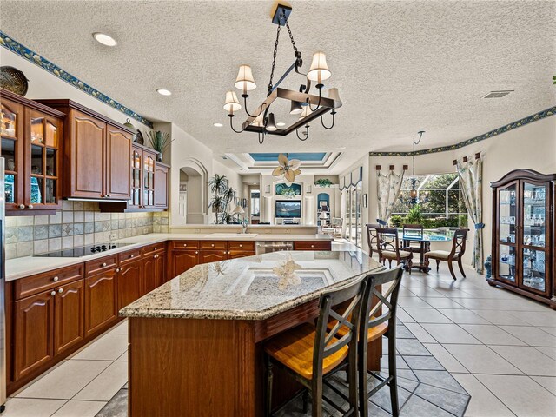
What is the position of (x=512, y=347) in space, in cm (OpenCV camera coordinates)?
(231, 137, 261)

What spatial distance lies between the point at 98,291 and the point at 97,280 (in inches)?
4.8

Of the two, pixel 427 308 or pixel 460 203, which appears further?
pixel 460 203

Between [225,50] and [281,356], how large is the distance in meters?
2.57

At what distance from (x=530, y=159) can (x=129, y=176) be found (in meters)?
6.04

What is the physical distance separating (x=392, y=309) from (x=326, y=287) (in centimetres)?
49

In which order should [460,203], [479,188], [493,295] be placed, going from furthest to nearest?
[460,203]
[479,188]
[493,295]

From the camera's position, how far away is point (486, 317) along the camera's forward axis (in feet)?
10.9

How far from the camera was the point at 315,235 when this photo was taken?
473 cm

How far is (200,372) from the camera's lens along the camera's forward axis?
1278mm

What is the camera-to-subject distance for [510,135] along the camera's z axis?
4660 millimetres

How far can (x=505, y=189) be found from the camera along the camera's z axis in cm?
435

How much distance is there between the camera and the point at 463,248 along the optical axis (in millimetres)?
4953

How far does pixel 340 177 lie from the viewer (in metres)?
11.0

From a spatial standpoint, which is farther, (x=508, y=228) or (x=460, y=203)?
(x=460, y=203)

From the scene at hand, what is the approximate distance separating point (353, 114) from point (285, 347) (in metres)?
3.68

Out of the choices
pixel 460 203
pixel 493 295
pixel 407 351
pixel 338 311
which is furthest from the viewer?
pixel 460 203

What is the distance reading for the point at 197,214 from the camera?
243 inches

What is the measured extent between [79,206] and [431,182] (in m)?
7.28

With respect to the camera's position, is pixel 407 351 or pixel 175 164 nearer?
pixel 407 351

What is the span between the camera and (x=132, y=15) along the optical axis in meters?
2.04

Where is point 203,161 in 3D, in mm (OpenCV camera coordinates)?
(-1725, -1100, 6164)

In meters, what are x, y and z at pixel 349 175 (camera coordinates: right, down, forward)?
(2.53, -1.18, 9.38)
